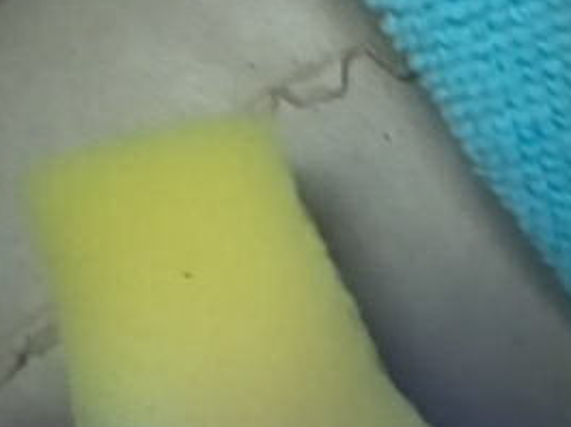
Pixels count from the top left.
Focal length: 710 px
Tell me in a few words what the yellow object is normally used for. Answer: Wiping and cleaning
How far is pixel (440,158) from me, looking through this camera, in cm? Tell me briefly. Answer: The distance between the lens and pixel (440,158) is 9.9 cm.
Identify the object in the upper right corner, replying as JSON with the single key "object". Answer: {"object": "bright blue item with a knit-like texture"}
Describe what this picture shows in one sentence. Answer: A blurry close-up shows a yellow sponge on a cracked, greyish surface, with a bright blue, knit-textured item in the upper right corner.
